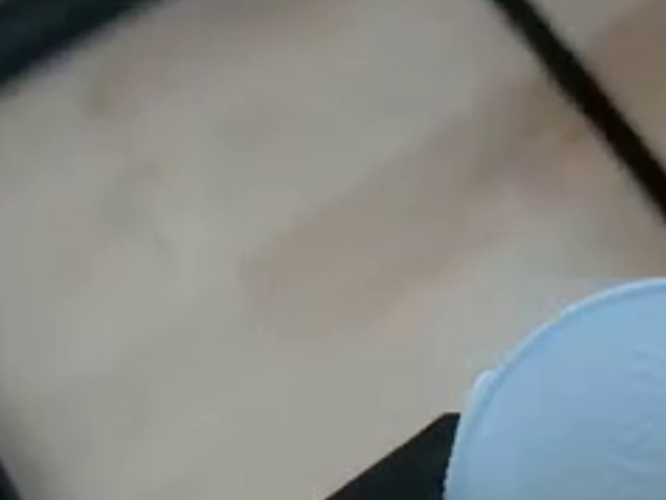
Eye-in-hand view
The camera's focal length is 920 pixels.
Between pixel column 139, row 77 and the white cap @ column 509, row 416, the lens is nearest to the white cap @ column 509, row 416.
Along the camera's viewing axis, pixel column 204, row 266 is 31 centimetres out.
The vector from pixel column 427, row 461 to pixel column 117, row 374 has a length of 23 centimetres.
